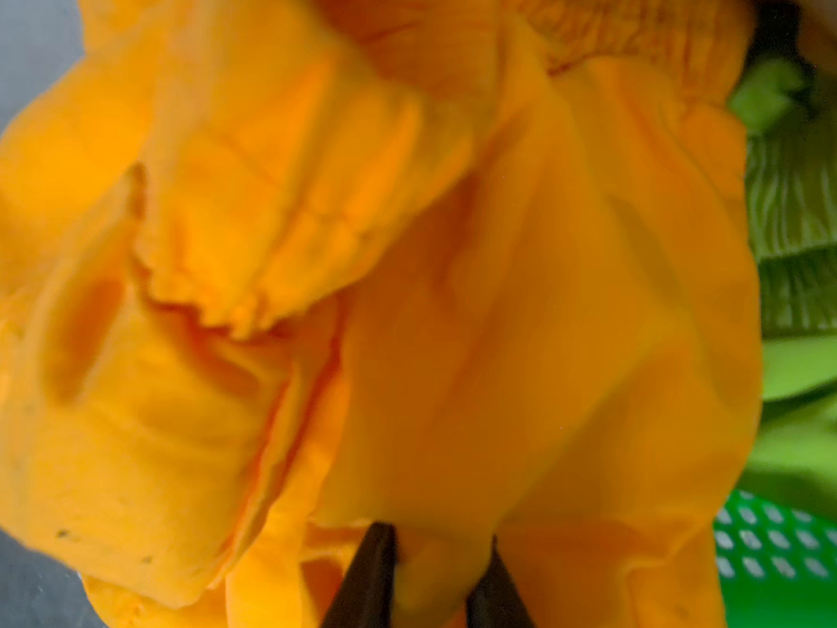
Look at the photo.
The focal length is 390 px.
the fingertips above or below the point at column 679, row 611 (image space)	Above
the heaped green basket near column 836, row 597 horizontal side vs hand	Right
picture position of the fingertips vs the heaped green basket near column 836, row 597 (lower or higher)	Higher
